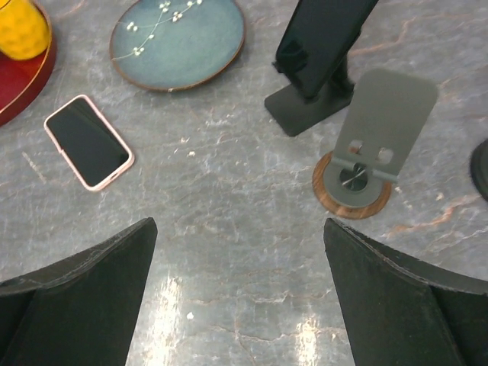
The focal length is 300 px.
Q1. From the middle of the image, which direction, left or right, should a sideways sweep go so that it reaches the border having never met the red tray located at column 24, row 78?
A1. Right

Q2. If I push the red tray located at column 24, row 78 from its left side, will it move toward the centre or away from the centre of the photo?
A2. Toward the centre

Q3. If a loop walks image rows from top to bottom, which of the yellow mug or the phone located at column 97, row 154 does it hit first?
A3. The yellow mug

Q4. If the wrist turned the camera away from the phone, would it be turning right or left?
A4. Right

